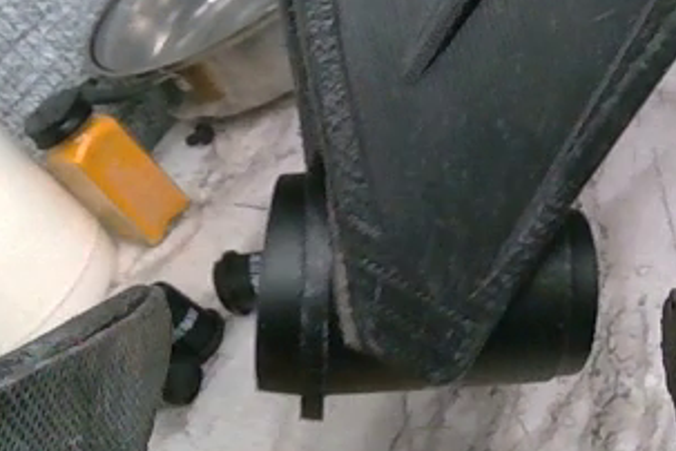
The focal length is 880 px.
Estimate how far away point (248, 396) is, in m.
0.436
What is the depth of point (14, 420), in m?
0.096
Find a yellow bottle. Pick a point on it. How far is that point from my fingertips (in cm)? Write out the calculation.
Where the fingertips would meet: pixel (384, 307), depth ≈ 15.0 cm
Yellow bottle: pixel (97, 159), depth ≈ 53.5 cm
Forward = object depth - fingertip depth = 53.5 - 15.0 = 38.5 cm
Right of the fingertips ≈ -19.2 cm
Down from the fingertips ≈ -4.4 cm
Total distance = √(forward² + right² + down²) = √(38.5² + (-19.2)² + (-4.4)²) = 43.2 cm
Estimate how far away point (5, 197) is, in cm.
51.0
